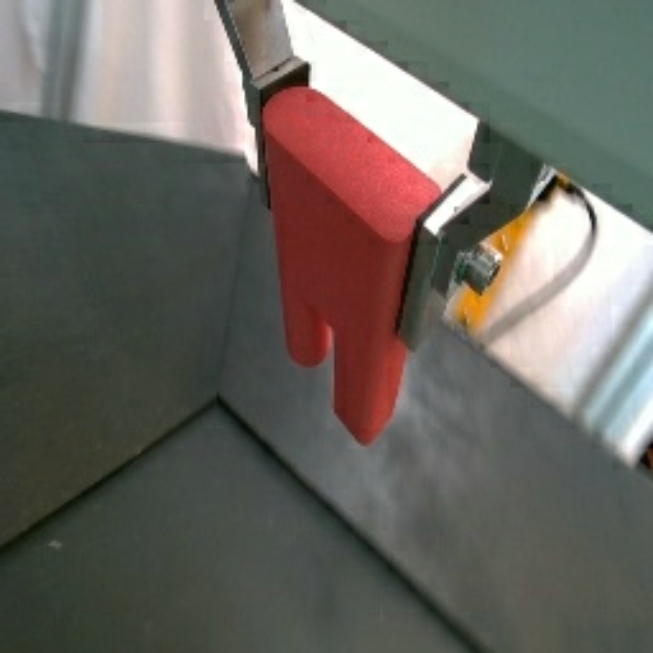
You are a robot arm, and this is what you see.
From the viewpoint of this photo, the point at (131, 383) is 334 mm away.
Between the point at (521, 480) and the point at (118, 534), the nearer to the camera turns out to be the point at (118, 534).
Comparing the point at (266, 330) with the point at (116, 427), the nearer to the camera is the point at (116, 427).
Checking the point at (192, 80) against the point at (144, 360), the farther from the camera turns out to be the point at (192, 80).
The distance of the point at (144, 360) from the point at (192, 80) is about 442 mm.
